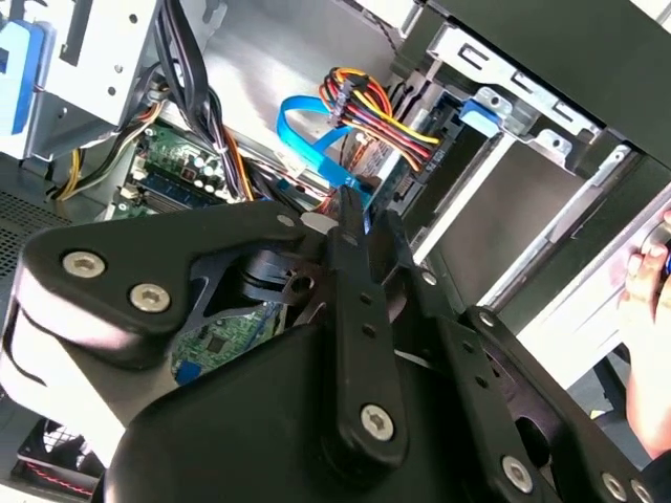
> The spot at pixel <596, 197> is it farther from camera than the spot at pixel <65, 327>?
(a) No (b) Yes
(b) Yes
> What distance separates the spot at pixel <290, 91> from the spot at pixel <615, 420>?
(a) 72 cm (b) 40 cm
(a) 72 cm
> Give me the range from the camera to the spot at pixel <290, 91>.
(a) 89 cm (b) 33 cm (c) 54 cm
(b) 33 cm
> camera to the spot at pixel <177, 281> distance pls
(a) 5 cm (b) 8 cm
(b) 8 cm
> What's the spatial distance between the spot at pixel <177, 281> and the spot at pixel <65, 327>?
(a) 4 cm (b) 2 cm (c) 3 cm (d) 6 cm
(b) 2 cm
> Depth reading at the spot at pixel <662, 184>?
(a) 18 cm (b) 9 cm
(a) 18 cm
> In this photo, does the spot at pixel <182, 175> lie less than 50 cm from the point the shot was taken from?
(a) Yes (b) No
(a) Yes
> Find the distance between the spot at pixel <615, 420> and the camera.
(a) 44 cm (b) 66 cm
(b) 66 cm
